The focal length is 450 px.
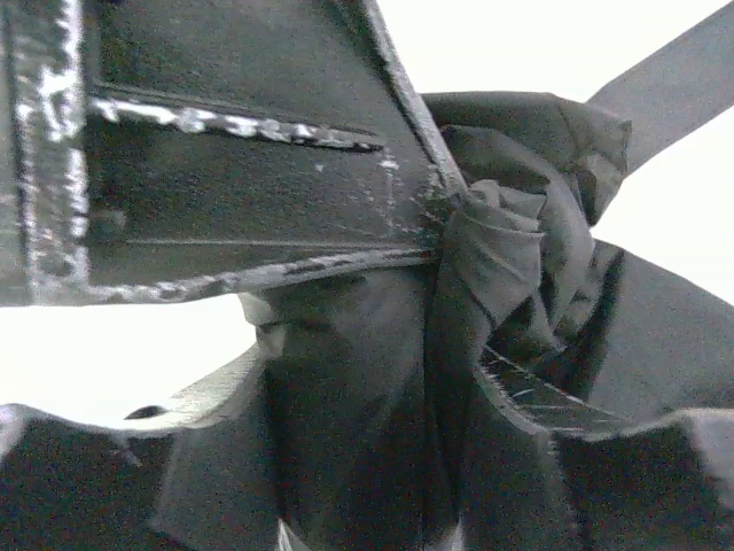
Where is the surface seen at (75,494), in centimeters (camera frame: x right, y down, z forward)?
(-2.7, 2.0, 4.0)

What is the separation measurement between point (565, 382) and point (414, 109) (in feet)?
0.345

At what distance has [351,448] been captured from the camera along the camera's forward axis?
0.095 metres

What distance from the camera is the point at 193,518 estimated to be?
6.2cm

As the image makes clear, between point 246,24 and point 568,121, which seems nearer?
point 246,24

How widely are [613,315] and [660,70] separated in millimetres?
90

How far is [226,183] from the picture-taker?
7.3 cm

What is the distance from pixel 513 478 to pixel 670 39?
172 millimetres

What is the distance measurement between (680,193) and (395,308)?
14.0 centimetres

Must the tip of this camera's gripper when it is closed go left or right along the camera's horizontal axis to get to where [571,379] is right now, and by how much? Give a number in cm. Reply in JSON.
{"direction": "right", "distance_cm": 6.8}

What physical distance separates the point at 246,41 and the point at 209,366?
12.1 cm

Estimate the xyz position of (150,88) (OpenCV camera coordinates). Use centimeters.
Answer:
(-3.2, -2.7, 6.5)

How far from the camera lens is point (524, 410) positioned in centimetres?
7.5

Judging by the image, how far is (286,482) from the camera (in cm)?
10.7

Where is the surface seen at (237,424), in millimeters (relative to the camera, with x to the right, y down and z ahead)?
(-22, 25, 75)

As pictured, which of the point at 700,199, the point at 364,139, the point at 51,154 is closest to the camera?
the point at 51,154

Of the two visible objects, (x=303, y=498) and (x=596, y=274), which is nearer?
(x=303, y=498)

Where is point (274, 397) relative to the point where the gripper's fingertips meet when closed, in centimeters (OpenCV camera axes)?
(-2.0, 1.1, -4.9)

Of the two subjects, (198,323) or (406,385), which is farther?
(198,323)

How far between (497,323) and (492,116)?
57mm

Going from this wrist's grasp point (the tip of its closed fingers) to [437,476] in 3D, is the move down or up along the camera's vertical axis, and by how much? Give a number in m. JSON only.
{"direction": "down", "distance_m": 0.030}

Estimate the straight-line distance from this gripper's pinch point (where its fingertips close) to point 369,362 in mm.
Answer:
58

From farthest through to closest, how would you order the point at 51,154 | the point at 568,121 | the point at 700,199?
the point at 700,199 > the point at 568,121 > the point at 51,154

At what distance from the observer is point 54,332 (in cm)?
15.5

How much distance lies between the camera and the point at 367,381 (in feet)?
0.301

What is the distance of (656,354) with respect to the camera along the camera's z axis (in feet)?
0.516

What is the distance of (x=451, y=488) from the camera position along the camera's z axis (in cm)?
10.6
